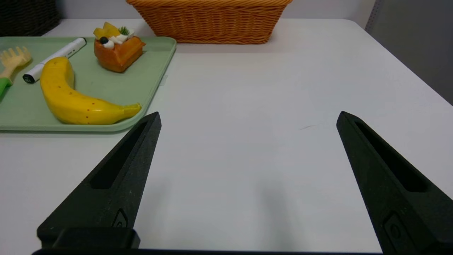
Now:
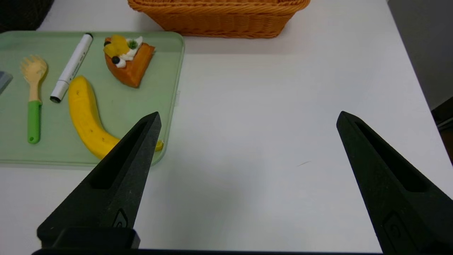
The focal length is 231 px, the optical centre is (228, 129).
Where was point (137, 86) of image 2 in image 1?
[122, 71]
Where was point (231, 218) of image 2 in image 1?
[219, 181]
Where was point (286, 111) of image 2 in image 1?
[280, 88]
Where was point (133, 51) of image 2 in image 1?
[124, 36]
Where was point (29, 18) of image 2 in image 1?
[28, 27]
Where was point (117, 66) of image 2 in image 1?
[105, 46]
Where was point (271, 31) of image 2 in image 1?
[260, 35]
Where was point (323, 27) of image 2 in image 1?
[307, 38]
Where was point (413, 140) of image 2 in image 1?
[422, 109]
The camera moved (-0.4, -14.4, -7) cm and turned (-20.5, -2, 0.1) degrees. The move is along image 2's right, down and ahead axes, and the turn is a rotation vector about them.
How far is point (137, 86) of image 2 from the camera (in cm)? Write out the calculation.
In image 1: (122, 71)
Lens distortion: small
Corrected for the turn = (122, 71) rotated by (20.5, 2, -0.1) degrees = (114, -28)
Parallax in y = -28 − 86 = -114 px
Pixels from centre = -28 − 129 = -157 px
Depth = (focal length × move down − pixels from centre × move ahead) / parallax = (231 × (-14.4) − (-157) × (-7)) / (-114) = (-3326.4 − 1099) / (-114) = -4425.4 / (-114) = 38.8 cm
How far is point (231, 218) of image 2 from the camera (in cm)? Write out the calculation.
In image 1: (219, 181)
Lens distortion: small
Corrected for the turn = (219, 181) rotated by (20.5, 2, -0.1) degrees = (227, 97)
Parallax in y = 97 − 218 = -121 px
Pixels from centre = 97 − 129 = -32 px
Depth = (focal length × move down − pixels from centre × move ahead) / parallax = (231 × (-14.4) − (-32) × (-7)) / (-121) = (-3326.4 − 224) / (-121) = -3550.4 / (-121) = 29.3 cm
